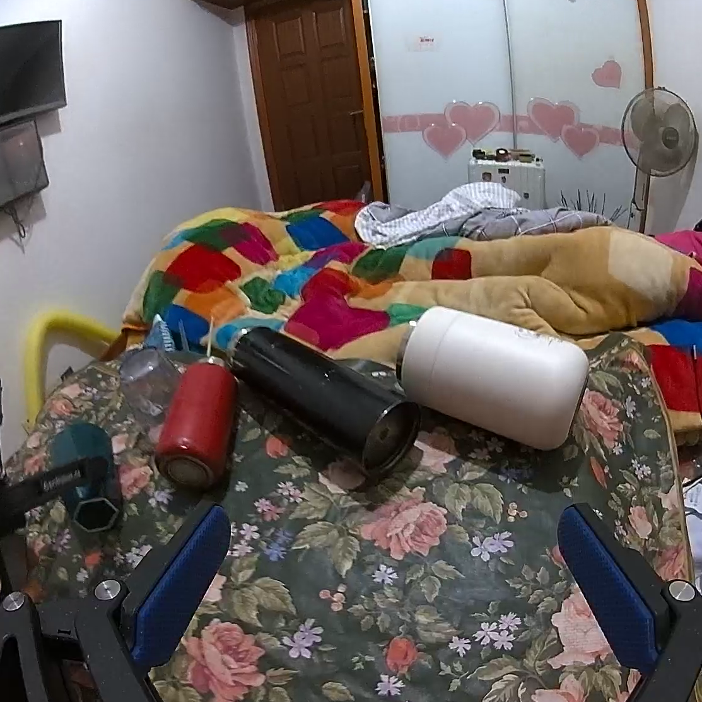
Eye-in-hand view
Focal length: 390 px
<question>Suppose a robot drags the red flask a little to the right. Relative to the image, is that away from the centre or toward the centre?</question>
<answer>toward the centre</answer>
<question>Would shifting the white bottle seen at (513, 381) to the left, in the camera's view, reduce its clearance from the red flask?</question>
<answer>yes</answer>
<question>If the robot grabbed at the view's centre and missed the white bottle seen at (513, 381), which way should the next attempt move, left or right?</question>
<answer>right</answer>
